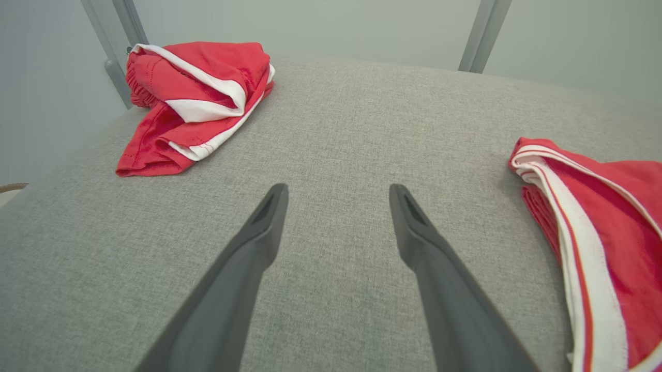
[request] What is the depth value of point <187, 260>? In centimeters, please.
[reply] 15.9 cm
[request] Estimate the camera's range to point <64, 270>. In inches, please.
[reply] 6.0 in
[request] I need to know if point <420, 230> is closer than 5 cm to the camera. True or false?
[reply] false
